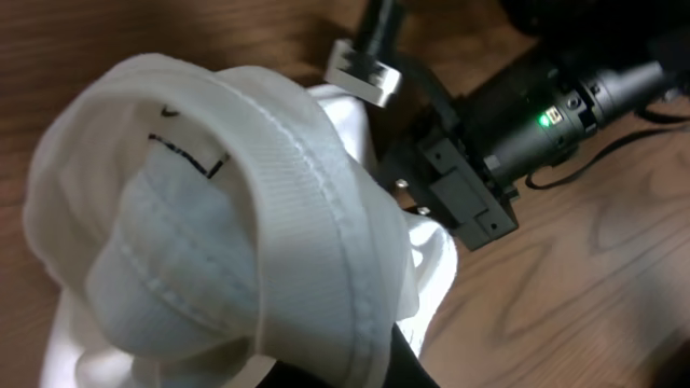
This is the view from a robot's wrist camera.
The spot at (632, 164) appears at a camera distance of 14.4 in.
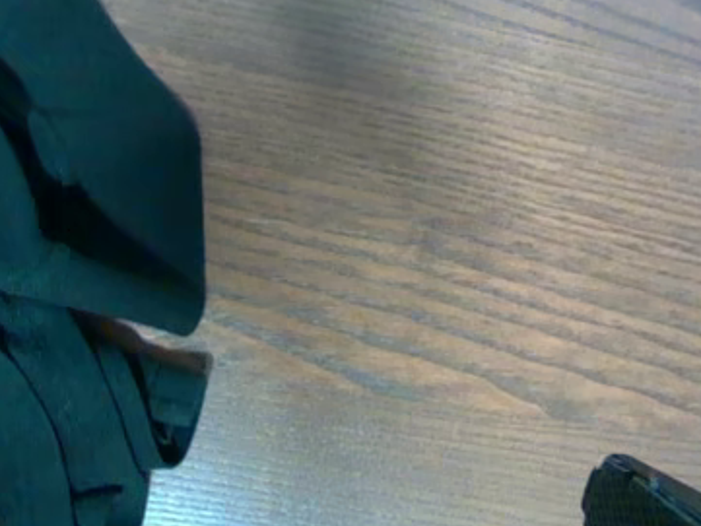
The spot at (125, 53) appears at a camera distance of 11.3 in.
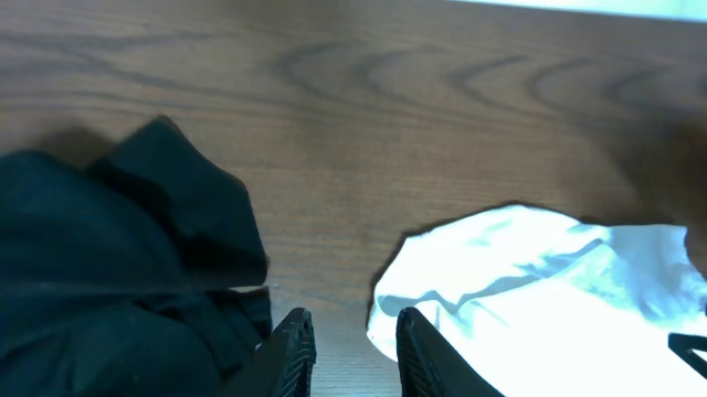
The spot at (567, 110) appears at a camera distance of 16.8 in.
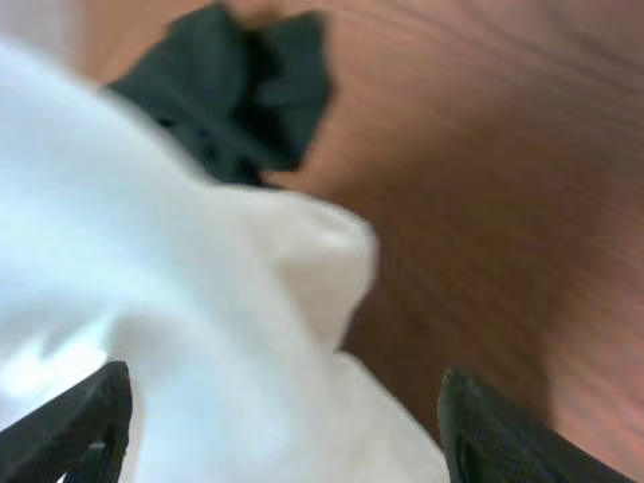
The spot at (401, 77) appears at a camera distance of 14.7 in.
